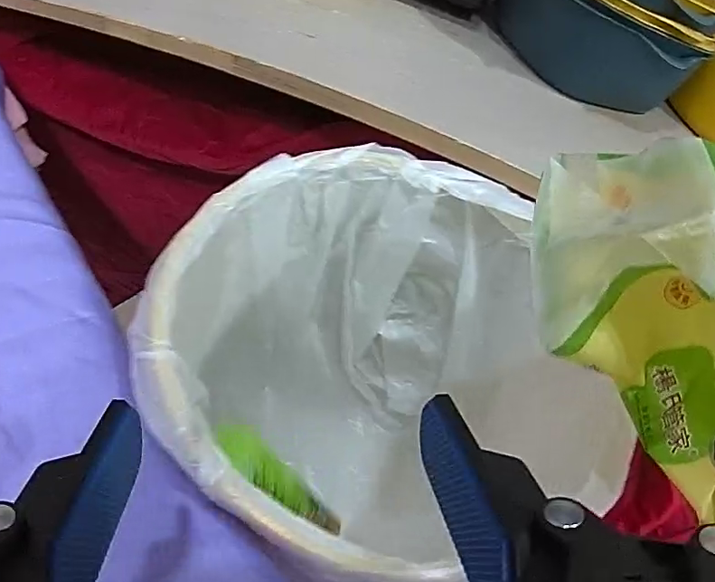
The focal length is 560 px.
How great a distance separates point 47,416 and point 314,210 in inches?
7.89

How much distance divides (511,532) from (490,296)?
0.30m

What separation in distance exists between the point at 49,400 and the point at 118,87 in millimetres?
379

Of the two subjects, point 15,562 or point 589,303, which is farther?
point 589,303

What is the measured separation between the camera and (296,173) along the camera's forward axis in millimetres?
314

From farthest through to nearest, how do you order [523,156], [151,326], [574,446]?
[523,156] → [574,446] → [151,326]

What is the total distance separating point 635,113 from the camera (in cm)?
47.7

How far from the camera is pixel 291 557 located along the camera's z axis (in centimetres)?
19.8

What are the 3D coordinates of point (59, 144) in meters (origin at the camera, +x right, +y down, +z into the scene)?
(-0.327, -0.161, 0.536)

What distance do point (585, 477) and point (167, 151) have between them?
1.398 ft

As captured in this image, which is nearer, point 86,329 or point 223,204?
point 86,329

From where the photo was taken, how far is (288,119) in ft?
1.52

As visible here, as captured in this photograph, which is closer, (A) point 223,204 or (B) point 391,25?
(A) point 223,204

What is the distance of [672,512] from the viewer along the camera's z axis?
566 millimetres

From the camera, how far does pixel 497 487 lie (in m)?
0.09

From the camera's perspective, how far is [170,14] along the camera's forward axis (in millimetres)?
377

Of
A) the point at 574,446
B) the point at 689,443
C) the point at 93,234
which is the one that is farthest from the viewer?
the point at 93,234

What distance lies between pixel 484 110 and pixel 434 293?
140 mm

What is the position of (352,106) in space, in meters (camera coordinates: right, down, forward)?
(-0.002, -0.123, 0.358)

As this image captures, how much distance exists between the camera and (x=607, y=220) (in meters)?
0.16

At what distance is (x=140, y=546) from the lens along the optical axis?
195 mm

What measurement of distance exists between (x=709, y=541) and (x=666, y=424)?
13.4 cm

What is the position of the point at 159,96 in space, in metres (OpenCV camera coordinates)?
(-0.187, -0.187, 0.486)
